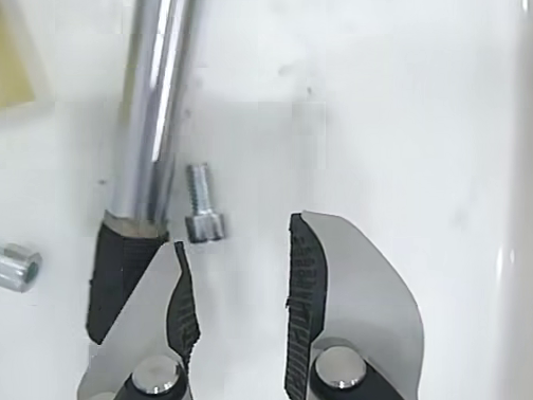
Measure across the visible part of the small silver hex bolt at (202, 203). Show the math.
Physical span: about 2.3 cm
Endpoints: (196, 164), (208, 243)
Span in pixels = sqrt((208 - 196)^2 + (243 - 164)^2) = 80 px
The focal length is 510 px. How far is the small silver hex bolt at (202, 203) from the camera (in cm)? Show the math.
Distance = focal length * physical span / span in pixels = 510 * 2.3 / 80 = 14.7 cm
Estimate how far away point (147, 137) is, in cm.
13.4
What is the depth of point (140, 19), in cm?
12.6
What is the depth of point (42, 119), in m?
0.13
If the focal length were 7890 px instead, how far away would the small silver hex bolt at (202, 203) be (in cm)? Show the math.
Distance = focal length * physical span / span in pixels = 7890 * 2.3 / 80 = 226.8 cm
